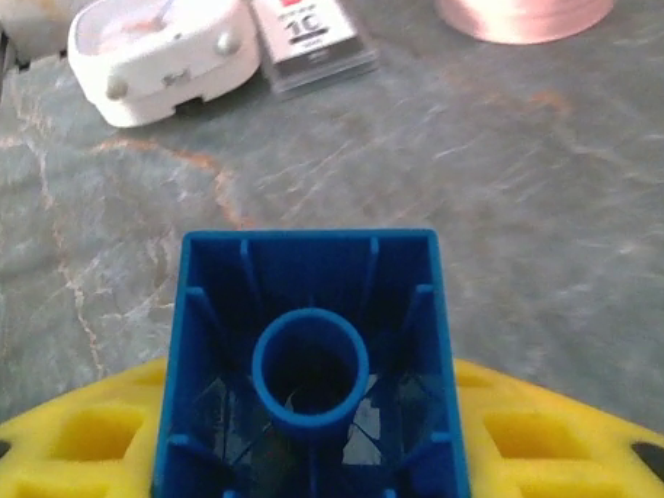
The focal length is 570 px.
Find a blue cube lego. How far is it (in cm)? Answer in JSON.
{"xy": [308, 404], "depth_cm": 9.8}
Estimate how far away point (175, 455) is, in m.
0.062
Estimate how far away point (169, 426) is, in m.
0.065
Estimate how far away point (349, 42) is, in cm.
29.3
